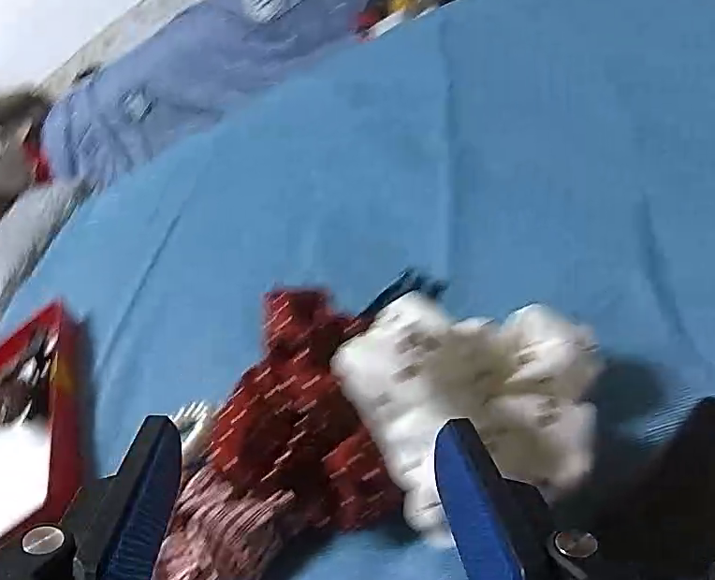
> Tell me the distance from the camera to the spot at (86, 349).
434 mm
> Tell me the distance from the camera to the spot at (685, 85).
290 mm
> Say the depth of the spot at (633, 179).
263 mm
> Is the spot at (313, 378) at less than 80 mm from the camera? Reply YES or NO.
NO
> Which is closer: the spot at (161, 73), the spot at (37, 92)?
the spot at (161, 73)
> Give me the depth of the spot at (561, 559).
74 mm
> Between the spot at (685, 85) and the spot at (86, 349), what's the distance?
479 mm
